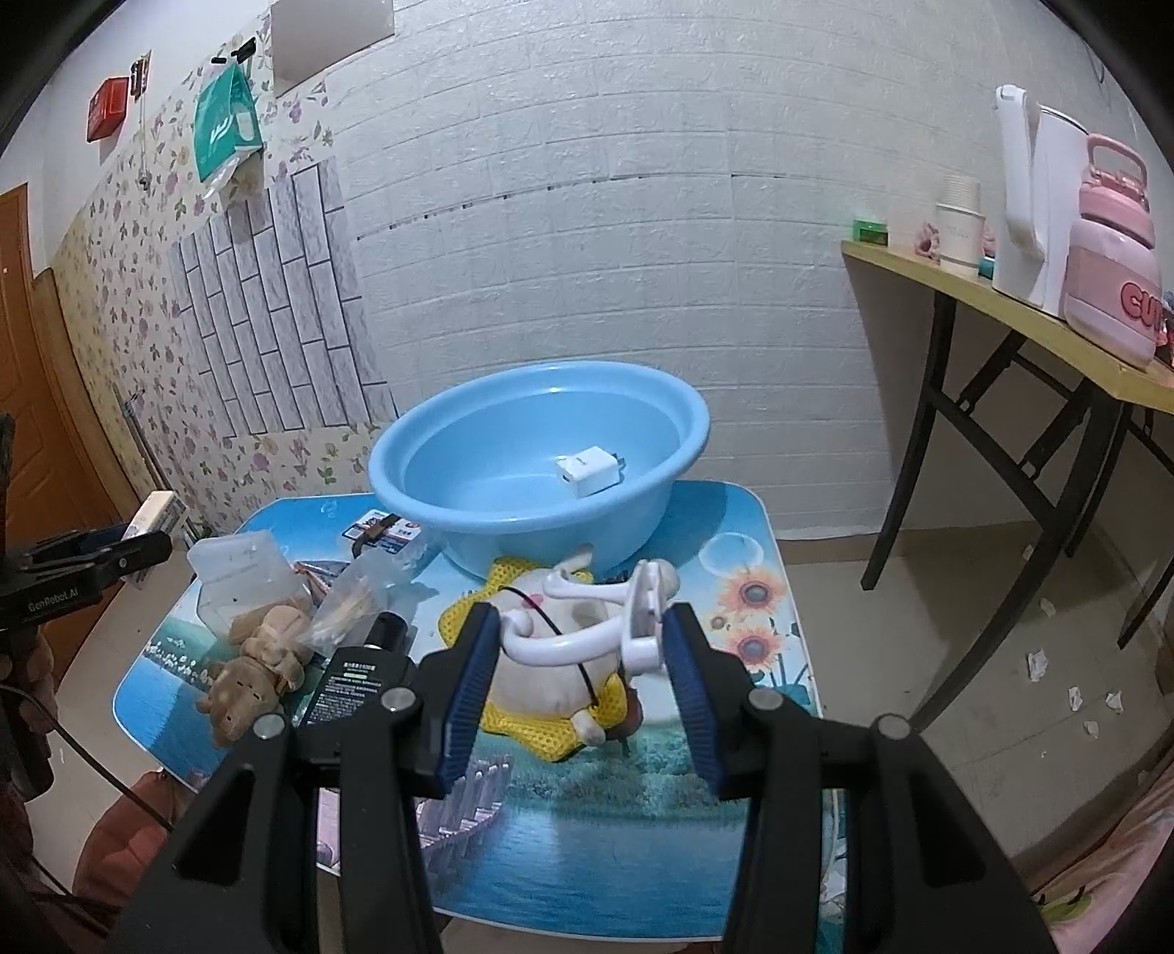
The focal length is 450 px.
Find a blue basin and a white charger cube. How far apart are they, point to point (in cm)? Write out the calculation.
Blue basin: pixel (540, 470), depth ~ 43.3 cm
White charger cube: pixel (588, 470), depth ~ 38.4 cm
Gap in the image plane ~ 4.5 cm
Depth gap = 43.3 - 38.4 = 4.9 cm
Total distance = sqrt(gap in the image plane**2 + depth gap**2) = sqrt(4.5**2 + 4.9**2) = 6.7 cm
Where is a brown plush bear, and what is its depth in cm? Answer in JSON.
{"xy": [254, 668], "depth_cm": 21.0}
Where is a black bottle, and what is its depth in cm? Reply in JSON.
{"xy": [356, 683], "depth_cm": 22.4}
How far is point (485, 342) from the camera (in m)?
0.785
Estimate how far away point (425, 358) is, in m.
0.814
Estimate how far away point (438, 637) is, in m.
0.282
